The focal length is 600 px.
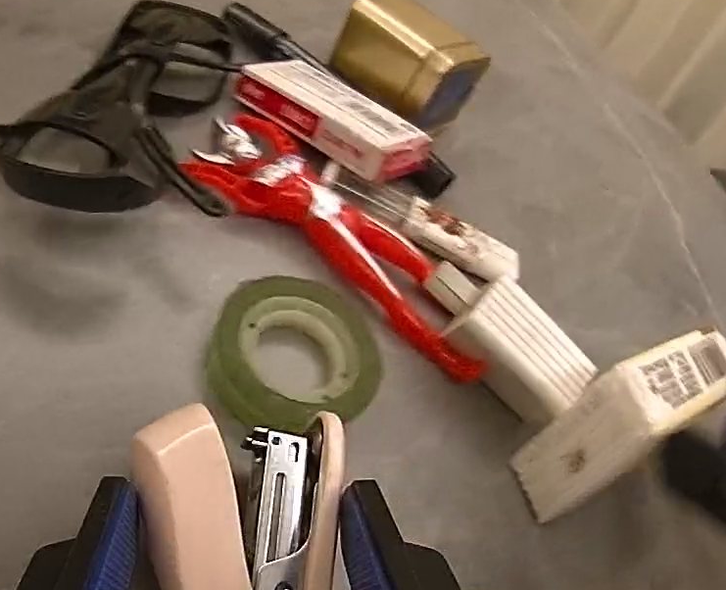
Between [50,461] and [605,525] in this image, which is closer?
[50,461]

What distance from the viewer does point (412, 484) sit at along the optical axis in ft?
0.536

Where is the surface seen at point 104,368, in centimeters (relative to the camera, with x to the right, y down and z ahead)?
(-6.6, 1.8, 14.4)

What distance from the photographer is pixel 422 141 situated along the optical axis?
0.227 m

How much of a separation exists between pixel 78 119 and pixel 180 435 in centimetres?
9.5

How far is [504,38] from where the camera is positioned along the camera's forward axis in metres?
0.428

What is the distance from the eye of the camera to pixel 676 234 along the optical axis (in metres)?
0.353

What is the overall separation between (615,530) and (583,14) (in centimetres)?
186.2

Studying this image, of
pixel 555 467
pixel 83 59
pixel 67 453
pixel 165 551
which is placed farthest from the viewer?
pixel 83 59

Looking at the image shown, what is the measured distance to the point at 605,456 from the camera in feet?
0.497

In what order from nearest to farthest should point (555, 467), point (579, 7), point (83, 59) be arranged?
point (555, 467) → point (83, 59) → point (579, 7)

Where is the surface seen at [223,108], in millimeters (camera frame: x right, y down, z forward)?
(-53, -75, 228)

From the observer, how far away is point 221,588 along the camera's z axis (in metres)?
0.104

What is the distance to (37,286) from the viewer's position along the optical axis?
0.488 feet

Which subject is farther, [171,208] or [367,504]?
[171,208]

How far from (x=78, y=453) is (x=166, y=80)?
0.141 metres

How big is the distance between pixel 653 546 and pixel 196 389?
0.564 ft

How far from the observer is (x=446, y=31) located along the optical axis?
0.252 m

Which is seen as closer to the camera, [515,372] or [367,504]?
[367,504]

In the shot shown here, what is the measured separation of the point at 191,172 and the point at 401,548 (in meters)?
0.138

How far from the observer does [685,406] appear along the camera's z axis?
0.153 metres

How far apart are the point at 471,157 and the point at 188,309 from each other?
0.567 ft

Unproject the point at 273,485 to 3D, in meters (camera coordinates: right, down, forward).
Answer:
(-0.018, 0.041, 0.124)
